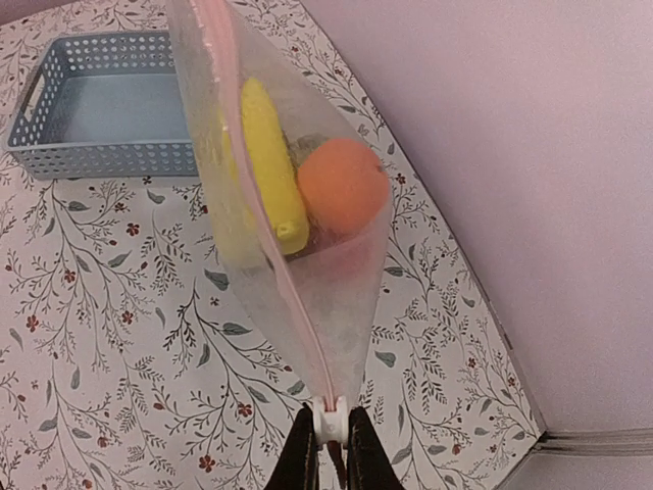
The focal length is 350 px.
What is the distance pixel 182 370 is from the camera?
33.3 cm

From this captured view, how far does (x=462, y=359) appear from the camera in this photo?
451 mm

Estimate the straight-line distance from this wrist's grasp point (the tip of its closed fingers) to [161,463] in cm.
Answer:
31.8

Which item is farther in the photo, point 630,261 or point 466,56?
point 466,56

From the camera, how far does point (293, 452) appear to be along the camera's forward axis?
0.069 m

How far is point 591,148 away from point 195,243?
47.6 centimetres

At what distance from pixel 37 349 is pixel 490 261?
62.2 centimetres

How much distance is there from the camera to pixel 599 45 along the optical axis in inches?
9.87

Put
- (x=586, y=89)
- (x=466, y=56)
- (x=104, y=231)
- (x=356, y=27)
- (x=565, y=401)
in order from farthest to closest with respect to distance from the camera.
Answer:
1. (x=356, y=27)
2. (x=565, y=401)
3. (x=466, y=56)
4. (x=104, y=231)
5. (x=586, y=89)

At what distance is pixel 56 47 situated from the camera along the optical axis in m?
0.337

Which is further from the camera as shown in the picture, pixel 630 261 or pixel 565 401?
pixel 565 401

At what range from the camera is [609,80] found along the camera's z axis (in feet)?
0.847

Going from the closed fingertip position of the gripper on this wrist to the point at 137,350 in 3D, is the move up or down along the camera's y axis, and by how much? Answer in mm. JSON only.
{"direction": "down", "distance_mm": 64}

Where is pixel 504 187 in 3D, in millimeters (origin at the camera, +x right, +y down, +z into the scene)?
(244, -76, 435)

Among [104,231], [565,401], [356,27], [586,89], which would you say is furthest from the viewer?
[356,27]

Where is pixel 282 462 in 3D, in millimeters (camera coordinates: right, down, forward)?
(-10, 48, 65)

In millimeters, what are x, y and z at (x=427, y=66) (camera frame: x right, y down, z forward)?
(150, -266, 466)

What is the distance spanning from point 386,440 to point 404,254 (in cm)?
25.1

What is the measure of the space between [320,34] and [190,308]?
57.5 cm

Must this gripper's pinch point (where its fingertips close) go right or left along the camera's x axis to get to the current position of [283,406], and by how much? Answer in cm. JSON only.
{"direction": "left", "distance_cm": 5.1}

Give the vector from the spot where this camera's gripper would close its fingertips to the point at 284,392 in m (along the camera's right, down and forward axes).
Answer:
(-0.050, 0.114, 0.268)

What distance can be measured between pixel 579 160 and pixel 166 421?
21.48 inches

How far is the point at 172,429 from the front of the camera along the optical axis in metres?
0.306

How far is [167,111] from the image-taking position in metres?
0.437

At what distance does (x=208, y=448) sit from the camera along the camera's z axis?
0.310 metres

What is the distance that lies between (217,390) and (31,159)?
34.7 cm

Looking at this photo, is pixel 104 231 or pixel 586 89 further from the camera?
pixel 104 231
